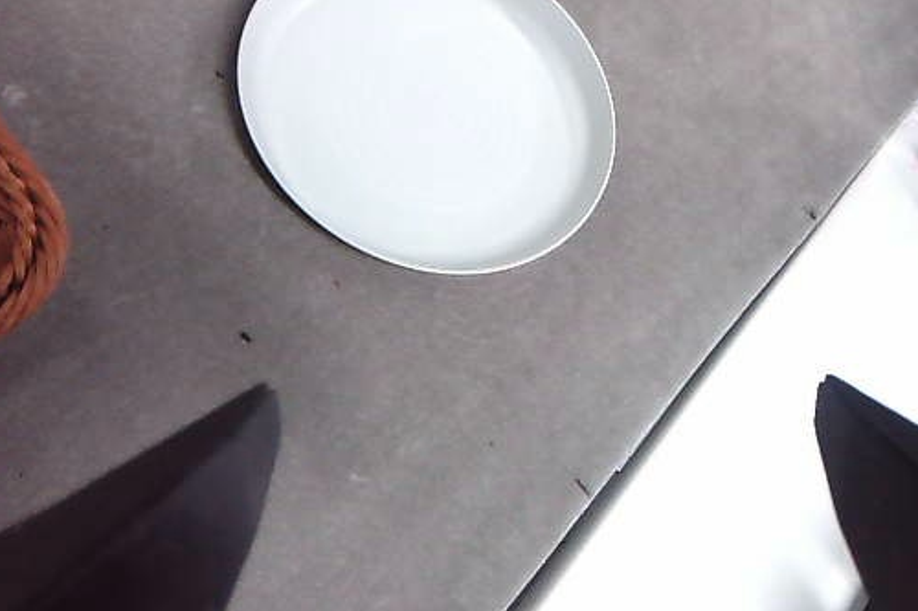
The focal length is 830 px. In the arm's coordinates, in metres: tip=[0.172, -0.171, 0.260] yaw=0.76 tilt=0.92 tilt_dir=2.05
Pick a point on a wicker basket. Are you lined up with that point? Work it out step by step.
Wicker basket: pixel (8, 224)
Going straight down, the gripper lands at: (341, 572)
Offset right in the picture ≈ -0.125 m
Offset up in the picture ≈ 0.092 m
Picture right, in the arm's axes = (cos(yaw), sin(yaw)) = (cos(0.76), sin(0.76)) = (0.725, 0.689)
Picture up, in the arm's axes = (-sin(yaw), cos(yaw)) = (-0.689, 0.725)
Move = offset right · picture right + offset up · picture up = -0.125 · (0.725, 0.689) + 0.092 · (-0.689, 0.725) = (-0.154, -0.019) m
Target = tip + move = (0.172, -0.171) + (-0.154, -0.019) = (0.018, -0.190) m
Length of the move = √((-0.154)² + (-0.019)²) = 0.155 m
Lined up (within 0.02 m)? 0.155 ≥ 0.02, so no
